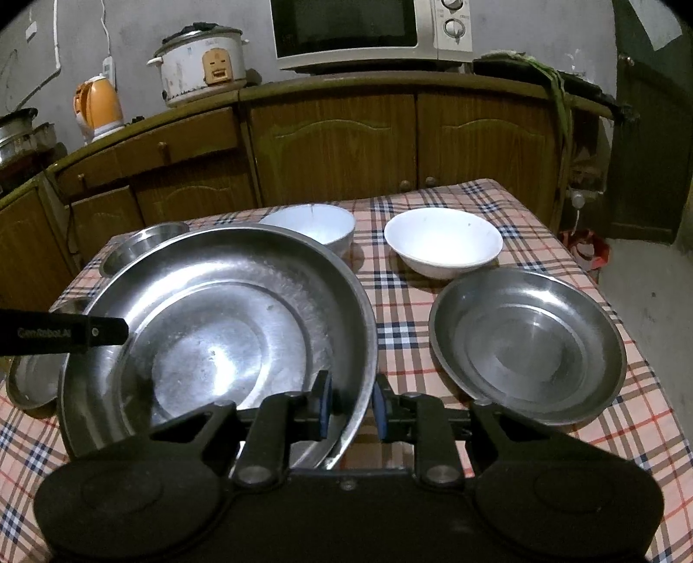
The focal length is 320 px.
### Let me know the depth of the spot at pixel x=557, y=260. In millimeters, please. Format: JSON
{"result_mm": 400}

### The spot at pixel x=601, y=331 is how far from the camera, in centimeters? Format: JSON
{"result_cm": 27.4}

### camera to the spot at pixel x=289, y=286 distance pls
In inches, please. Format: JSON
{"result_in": 8.1}

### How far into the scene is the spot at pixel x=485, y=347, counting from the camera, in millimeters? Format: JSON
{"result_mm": 307}

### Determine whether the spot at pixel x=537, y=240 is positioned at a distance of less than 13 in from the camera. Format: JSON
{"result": false}

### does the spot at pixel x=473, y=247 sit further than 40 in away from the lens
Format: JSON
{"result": false}

